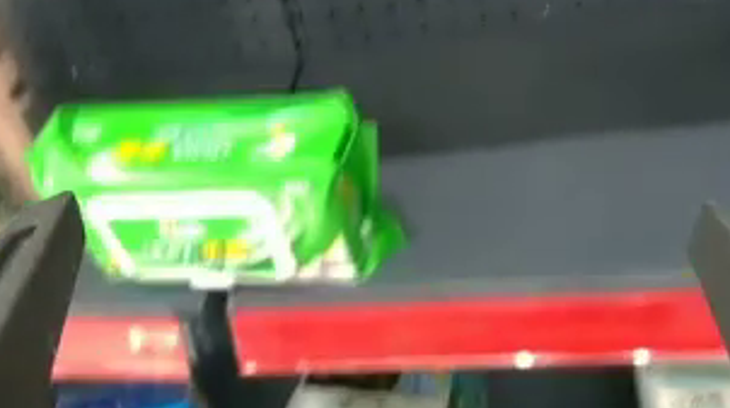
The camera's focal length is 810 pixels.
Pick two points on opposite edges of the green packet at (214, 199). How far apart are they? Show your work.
True span ≈ 10.9 cm
Opposite edges: (209, 99), (220, 285)
Apparent span = sqrt((220 - 209)^2 + (285 - 99)^2) = 186 px
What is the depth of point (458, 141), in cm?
56.3
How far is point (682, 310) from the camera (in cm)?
41.8
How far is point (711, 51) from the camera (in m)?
0.568
